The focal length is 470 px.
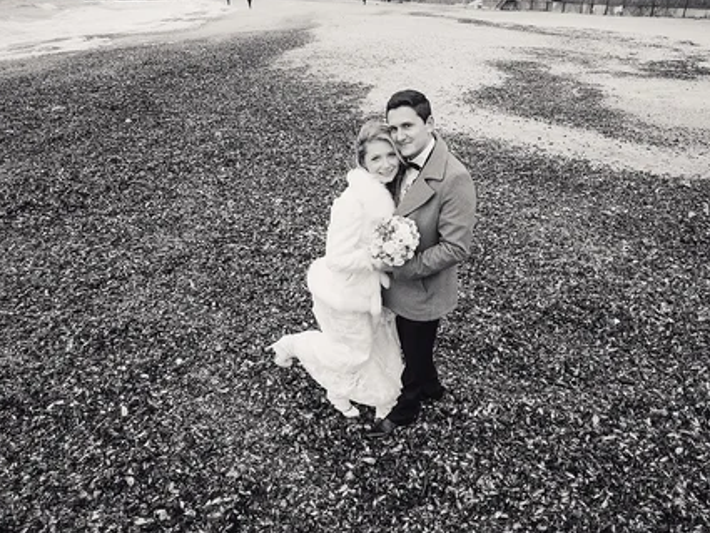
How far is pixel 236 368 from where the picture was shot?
252 inches

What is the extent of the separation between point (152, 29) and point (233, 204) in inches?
1861

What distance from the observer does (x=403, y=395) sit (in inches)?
204

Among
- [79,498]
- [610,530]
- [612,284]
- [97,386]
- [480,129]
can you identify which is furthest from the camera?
[480,129]

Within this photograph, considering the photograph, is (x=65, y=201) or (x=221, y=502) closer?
(x=221, y=502)

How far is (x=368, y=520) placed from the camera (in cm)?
444

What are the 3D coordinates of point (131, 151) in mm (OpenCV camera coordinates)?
(-6097, -3157, 13966)

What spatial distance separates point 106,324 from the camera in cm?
735

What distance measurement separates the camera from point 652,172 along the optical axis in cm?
1163

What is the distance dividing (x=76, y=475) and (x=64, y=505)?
0.34 metres

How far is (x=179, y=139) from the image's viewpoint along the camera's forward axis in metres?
14.7

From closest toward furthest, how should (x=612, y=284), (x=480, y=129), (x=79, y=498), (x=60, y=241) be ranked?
(x=79, y=498) < (x=612, y=284) < (x=60, y=241) < (x=480, y=129)

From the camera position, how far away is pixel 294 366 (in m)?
6.32

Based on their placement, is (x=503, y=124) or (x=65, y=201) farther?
(x=503, y=124)

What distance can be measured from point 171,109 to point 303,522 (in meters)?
16.4

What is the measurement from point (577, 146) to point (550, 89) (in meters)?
7.39

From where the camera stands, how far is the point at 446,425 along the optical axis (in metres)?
5.34

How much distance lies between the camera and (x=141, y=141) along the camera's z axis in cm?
1465

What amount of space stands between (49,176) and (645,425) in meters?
13.7

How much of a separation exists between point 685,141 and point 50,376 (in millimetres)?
16607

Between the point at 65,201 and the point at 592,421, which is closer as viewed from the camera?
the point at 592,421

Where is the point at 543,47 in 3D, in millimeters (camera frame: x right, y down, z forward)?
(12083, -13880, 29400)

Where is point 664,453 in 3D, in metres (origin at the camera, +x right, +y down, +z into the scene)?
(3.39, 2.05, 4.73)
